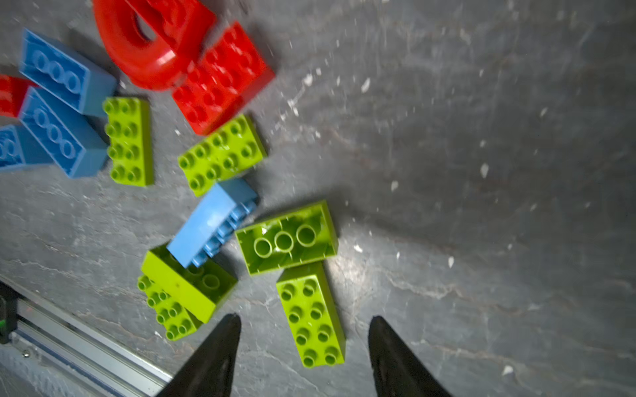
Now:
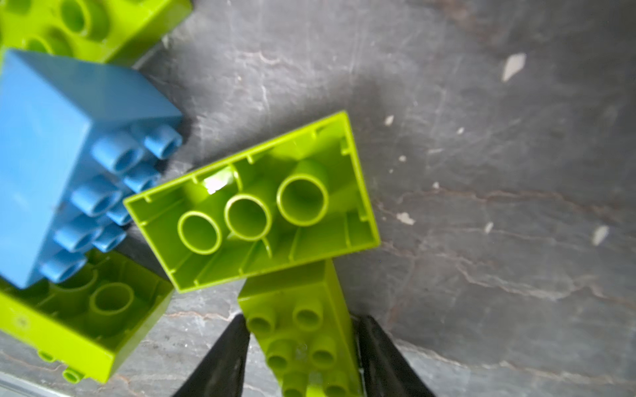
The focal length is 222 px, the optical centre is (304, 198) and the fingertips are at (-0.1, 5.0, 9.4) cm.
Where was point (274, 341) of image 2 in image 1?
[290, 306]
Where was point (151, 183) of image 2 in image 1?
[239, 224]
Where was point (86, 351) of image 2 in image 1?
[203, 302]
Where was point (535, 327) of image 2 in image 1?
[434, 315]
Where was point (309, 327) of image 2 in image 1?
[308, 296]
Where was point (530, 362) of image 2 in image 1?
[437, 340]
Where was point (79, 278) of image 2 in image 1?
[195, 270]
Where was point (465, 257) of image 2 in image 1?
[389, 270]
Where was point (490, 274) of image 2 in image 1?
[403, 281]
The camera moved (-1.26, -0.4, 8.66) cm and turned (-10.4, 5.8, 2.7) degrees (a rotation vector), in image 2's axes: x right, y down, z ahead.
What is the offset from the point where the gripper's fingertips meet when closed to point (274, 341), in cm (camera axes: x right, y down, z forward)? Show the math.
Same point in image 1: (290, 306)
Lens distortion: small
Corrected for the turn = (290, 306) rotated by (10.4, -5.8, -2.7) degrees = (273, 262)
Shift in y = 262 − 341 = -79 px
Pixels from centre = 262 − 198 = 64 px
Depth = (focal length × move down − pixels from centre × move ahead) / shift = (222 × (-0.4) − 64 × 8.66) / (-79) = (-88.8 − 554.24) / (-79) = -643.04 / (-79) = 8.1 cm
Right of the camera ≈ -1.1 cm
Down from the camera ≈ 4.9 cm
Offset = (right, down, depth) − fingertips = (-1.1, 4.9, 8.1) − (-0.1, 5.0, 9.4) = (-1.0, -0.1, -1.3) cm
Is that point where the fingertips would close? yes
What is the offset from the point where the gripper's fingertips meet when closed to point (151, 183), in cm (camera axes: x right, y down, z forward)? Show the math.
Same point in image 1: (239, 224)
Lens distortion: small
Corrected for the turn = (239, 224) rotated by (10.4, -5.8, -2.7) degrees = (215, 187)
Shift in x = 215 − 151 = 64 px
Pixels from centre = 215 − 304 = -89 px
Depth = (focal length × move right − pixels from centre × move ahead) / shift = (222 × (-1.26) − (-89) × 8.66) / 64 = (-279.72 − (-770.74)) / 64 = 491.02 / 64 = 7.7 cm
Right of the camera = (x − centre x) × depth / focal length = (151 − 304) × 7.7 / 222 = -5.3 cm
Down from the camera = (y − centre y) × depth / focal length = (183 − 198) × 7.7 / 222 = -0.5 cm
Offset = (right, down, depth) − fingertips = (-5.3, -0.5, 7.7) − (-0.1, 5.0, 9.4) = (-5.2, -5.5, -1.7) cm
Is that point where the fingertips would close? no
